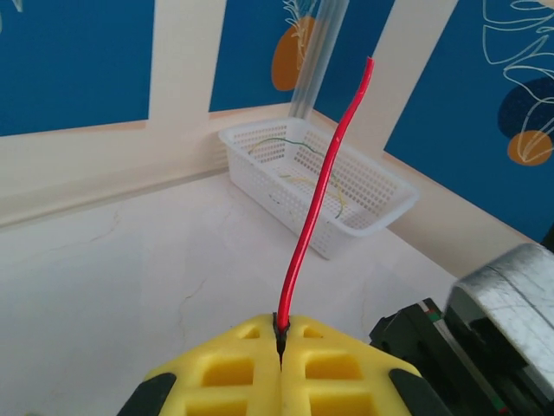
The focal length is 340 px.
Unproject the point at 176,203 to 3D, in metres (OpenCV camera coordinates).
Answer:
(-0.182, -0.008, 0.612)

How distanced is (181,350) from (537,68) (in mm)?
665

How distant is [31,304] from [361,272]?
481mm

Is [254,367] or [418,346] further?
[418,346]

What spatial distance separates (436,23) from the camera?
1.986ft

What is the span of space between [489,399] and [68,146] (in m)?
0.56

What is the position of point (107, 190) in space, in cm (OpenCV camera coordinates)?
(-29.4, -3.0, 58.7)

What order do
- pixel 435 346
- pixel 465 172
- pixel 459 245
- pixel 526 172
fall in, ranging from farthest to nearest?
pixel 459 245 → pixel 465 172 → pixel 526 172 → pixel 435 346

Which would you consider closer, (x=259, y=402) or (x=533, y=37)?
(x=259, y=402)

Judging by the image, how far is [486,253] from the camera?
2.154 feet

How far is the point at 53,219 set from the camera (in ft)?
1.66

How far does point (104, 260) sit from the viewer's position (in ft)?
1.55

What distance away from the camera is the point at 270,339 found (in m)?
0.08

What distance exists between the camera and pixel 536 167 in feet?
1.86

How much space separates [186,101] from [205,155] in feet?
0.46

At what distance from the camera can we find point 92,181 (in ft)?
1.82

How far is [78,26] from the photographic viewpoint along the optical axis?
1.369ft
